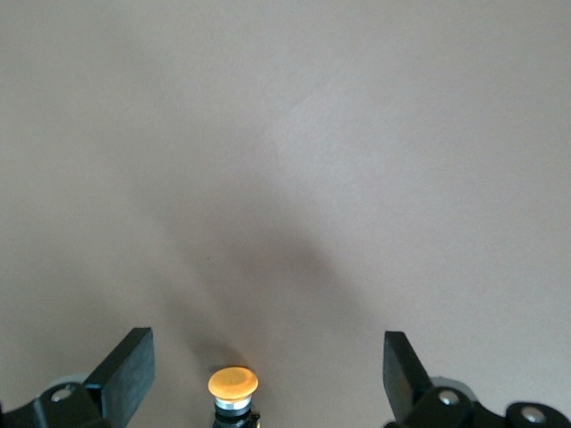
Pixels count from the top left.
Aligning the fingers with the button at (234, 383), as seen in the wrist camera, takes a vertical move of 3.9 inches down.
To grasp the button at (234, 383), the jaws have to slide left.
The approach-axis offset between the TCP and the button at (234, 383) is 5.0 inches.
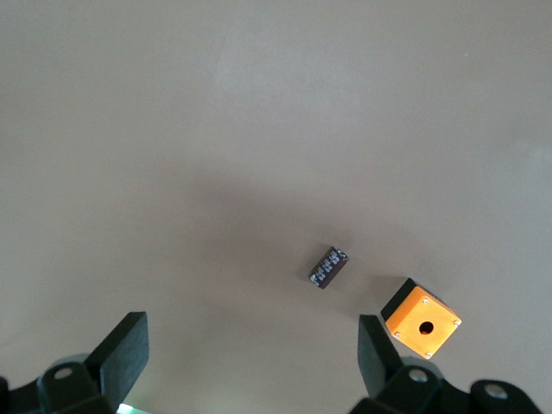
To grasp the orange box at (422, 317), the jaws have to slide right.
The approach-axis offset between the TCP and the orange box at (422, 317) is 13.0 inches.
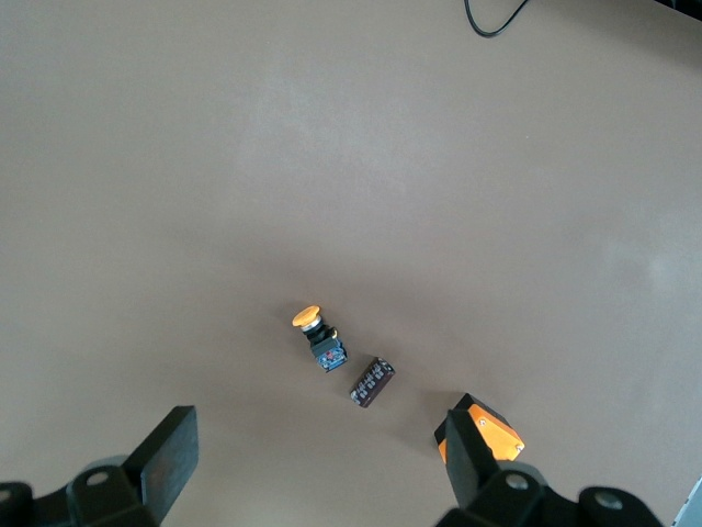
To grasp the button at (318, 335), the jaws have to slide left.
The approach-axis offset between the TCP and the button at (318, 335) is 14.1 inches.
